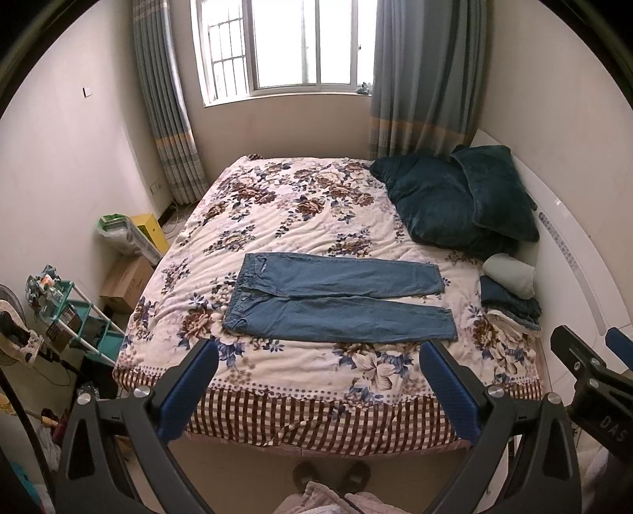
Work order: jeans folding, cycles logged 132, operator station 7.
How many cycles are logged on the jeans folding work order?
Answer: 132 cycles
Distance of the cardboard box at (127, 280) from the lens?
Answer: 4.3 feet
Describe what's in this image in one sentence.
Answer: A bedroom seen from above two gripper arms, with a pair of blue jeans laid flat on a floral-covered bed, dark pillows to the right and a curtained window behind.
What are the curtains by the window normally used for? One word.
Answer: Shading
